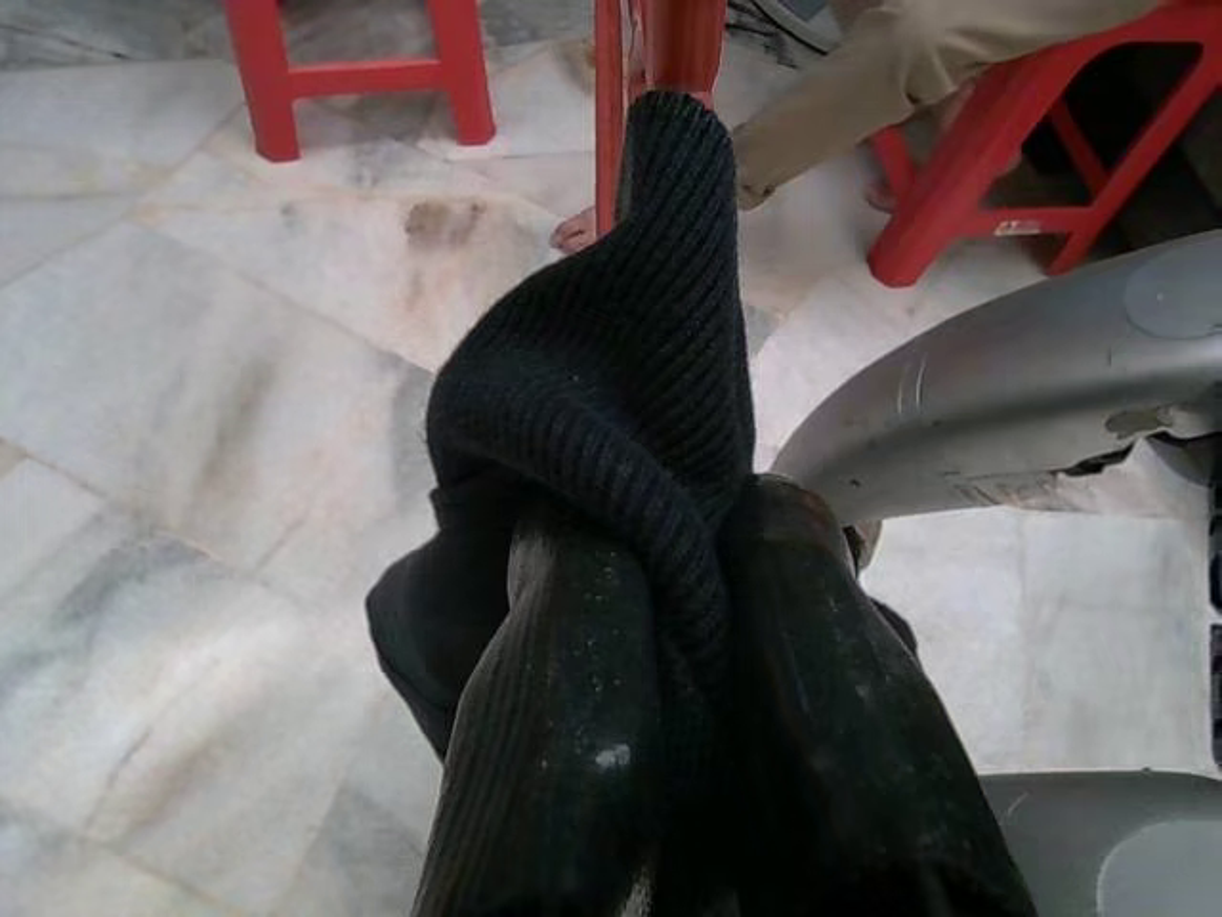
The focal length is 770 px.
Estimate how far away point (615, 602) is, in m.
0.062
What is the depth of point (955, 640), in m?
0.919
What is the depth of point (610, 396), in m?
0.077
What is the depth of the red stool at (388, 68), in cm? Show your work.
Real size ≈ 30.1 cm
Endpoints: (243, 81), (483, 61)
Size in the image = sqrt((483 - 243)^2 + (81 - 61)^2) = 241 px
Distance from the camera = focal length * real size / size in the image = 770 * 30.1 / 241 = 96.2 cm
